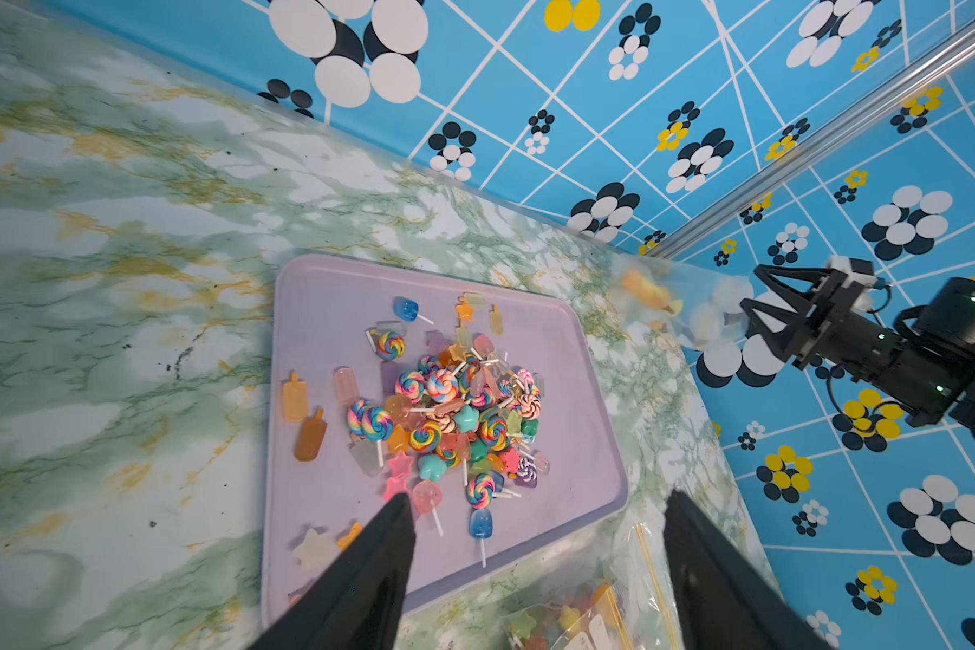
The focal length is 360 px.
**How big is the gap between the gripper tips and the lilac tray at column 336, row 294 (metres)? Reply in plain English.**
Measured from the fingertips, the lilac tray at column 336, row 294 is 0.306 m away.

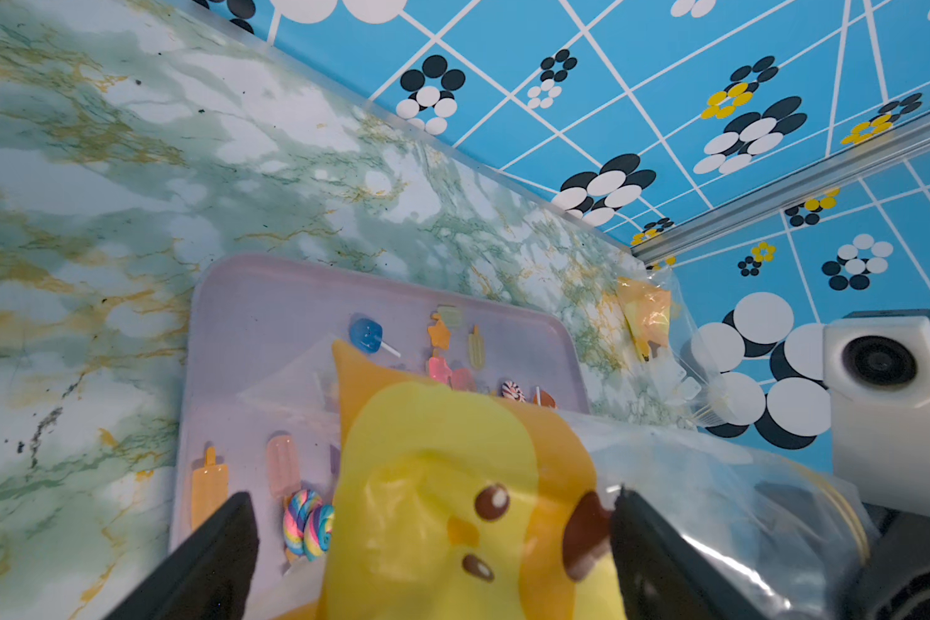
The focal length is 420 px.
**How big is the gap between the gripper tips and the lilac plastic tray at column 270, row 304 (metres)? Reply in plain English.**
Measured from the fingertips, the lilac plastic tray at column 270, row 304 is 0.193 m away.

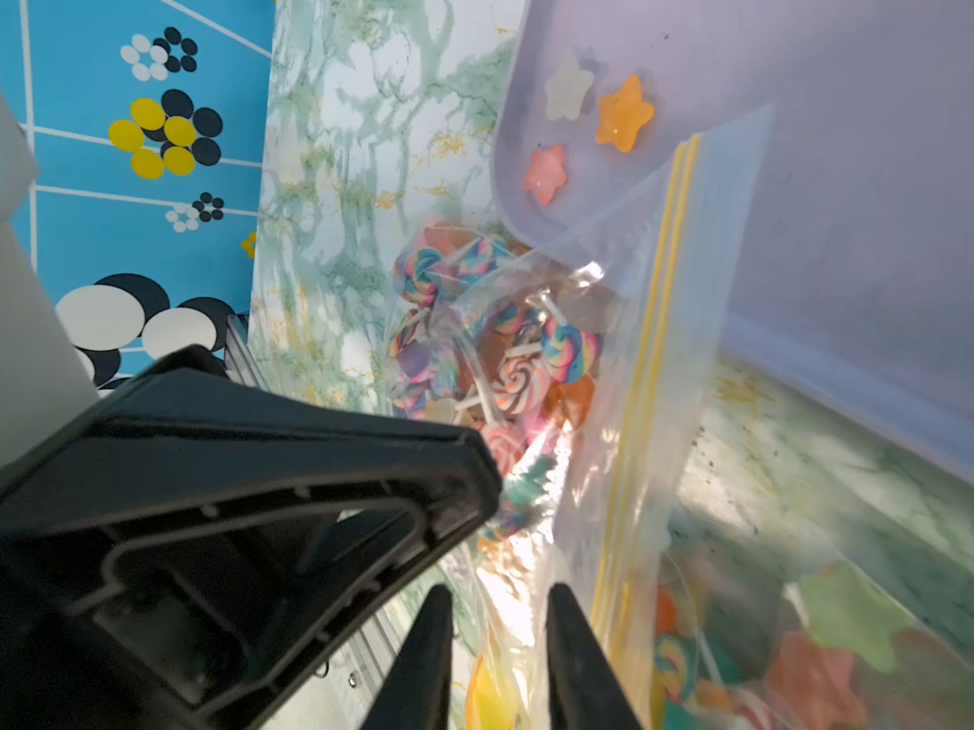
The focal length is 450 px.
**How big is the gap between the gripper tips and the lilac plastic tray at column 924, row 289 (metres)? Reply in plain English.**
Measured from the fingertips, the lilac plastic tray at column 924, row 289 is 0.122 m away.

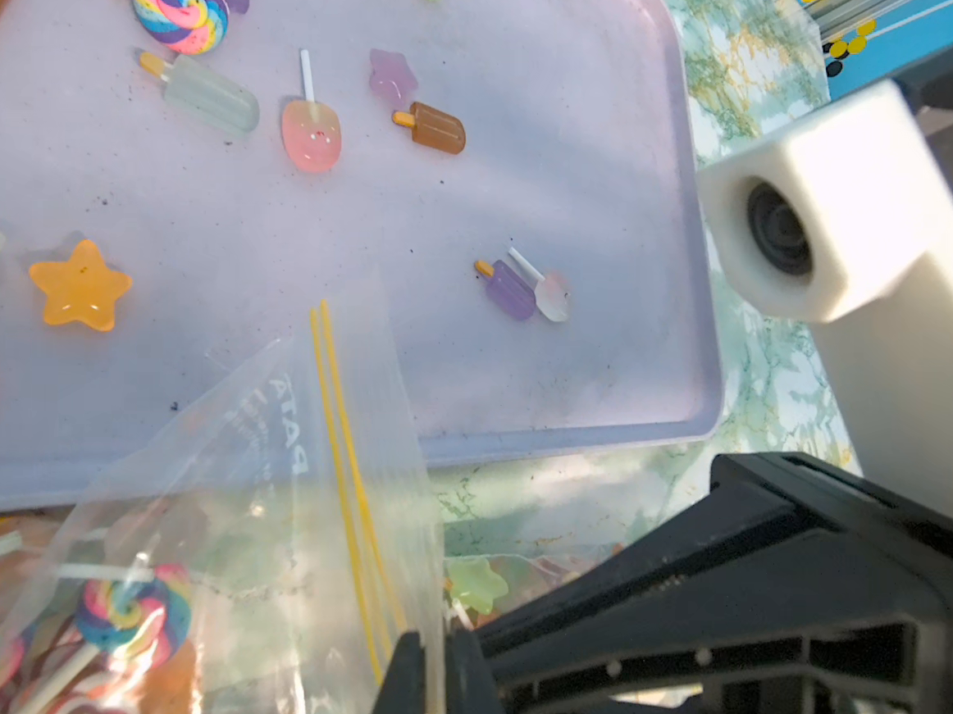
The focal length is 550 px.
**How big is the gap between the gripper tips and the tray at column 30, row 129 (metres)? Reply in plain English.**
Measured from the fingertips, the tray at column 30, row 129 is 0.158 m away.

